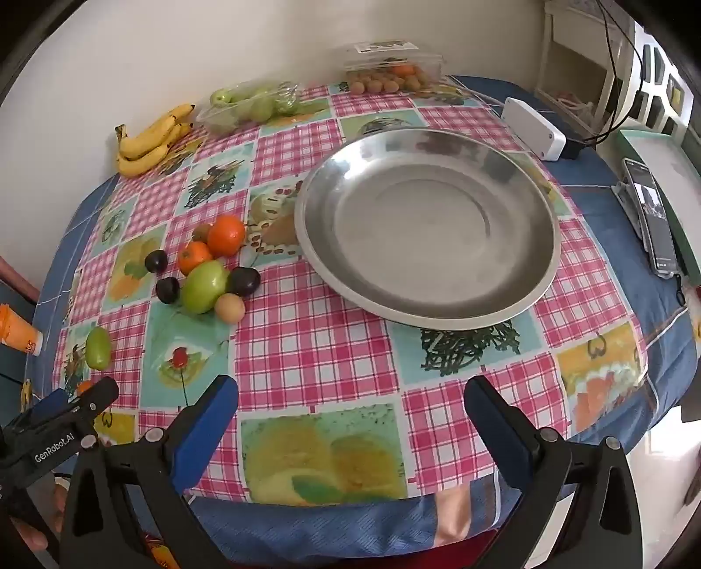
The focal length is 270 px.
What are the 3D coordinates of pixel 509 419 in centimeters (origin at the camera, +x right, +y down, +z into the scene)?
(5.3, 3.9, 7.1)

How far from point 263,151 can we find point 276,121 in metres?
0.090

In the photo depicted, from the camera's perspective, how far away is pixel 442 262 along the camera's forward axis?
8.32 inches

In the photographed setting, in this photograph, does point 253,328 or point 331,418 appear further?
point 253,328

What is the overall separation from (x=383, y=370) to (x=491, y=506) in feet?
0.434

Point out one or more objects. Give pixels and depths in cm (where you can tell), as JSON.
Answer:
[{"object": "phone", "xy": [653, 219]}, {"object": "white box", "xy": [532, 127], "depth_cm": 24.6}, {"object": "empty steel bowl", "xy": [427, 228], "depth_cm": 22.9}]

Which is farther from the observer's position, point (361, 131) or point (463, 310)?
point (361, 131)

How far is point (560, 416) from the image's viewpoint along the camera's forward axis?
0.139 meters

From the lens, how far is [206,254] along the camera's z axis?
228mm

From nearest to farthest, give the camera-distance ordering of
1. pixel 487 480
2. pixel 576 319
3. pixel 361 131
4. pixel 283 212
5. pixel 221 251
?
pixel 487 480 < pixel 576 319 < pixel 221 251 < pixel 283 212 < pixel 361 131

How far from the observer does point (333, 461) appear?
156 millimetres

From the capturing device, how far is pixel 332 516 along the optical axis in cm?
13.7

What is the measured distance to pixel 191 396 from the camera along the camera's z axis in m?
0.190

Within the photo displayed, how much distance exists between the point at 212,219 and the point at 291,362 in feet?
0.668

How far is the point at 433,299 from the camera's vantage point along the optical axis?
0.650 ft

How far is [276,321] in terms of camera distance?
0.689 ft

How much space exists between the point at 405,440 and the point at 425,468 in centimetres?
2.4

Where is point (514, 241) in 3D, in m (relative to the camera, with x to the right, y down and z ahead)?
(0.152, -0.055, 0.209)
